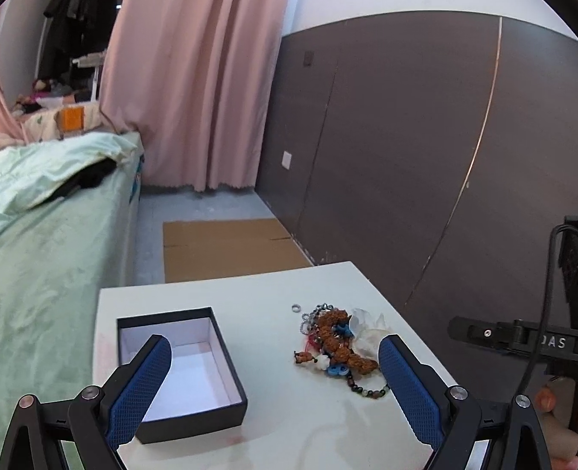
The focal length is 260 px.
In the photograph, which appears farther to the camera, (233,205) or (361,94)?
(233,205)

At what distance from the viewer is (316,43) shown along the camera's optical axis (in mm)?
1132

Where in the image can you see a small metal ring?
(296, 307)

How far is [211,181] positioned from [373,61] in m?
1.264

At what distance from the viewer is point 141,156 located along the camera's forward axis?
4.209ft

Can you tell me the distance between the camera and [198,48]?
1.192 m

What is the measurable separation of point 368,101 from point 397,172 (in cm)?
32.3

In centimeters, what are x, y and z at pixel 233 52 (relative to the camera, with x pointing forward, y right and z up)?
(128.1, -31.0, 111.2)

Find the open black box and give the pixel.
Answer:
(186,424)

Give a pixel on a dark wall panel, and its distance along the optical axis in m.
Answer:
(399, 157), 0.799 m

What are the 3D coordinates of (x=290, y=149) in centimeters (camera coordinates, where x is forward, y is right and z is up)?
(144.4, 1.2, 48.6)

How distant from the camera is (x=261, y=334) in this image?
0.318 meters

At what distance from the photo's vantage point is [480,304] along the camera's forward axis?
0.547m

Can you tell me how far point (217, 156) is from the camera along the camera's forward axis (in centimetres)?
161.8

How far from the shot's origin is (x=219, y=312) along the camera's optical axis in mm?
334

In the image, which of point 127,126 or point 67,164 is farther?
point 127,126

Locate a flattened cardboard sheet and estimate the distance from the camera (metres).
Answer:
[229, 247], 1.270 metres

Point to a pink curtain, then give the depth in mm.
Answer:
(194, 72), 1281 mm

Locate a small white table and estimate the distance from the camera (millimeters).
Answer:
(314,426), 219 millimeters

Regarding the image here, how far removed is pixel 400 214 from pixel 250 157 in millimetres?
1209

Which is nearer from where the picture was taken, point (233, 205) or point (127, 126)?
point (127, 126)

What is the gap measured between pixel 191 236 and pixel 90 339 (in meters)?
1.076

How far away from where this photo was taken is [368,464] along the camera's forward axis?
182 millimetres
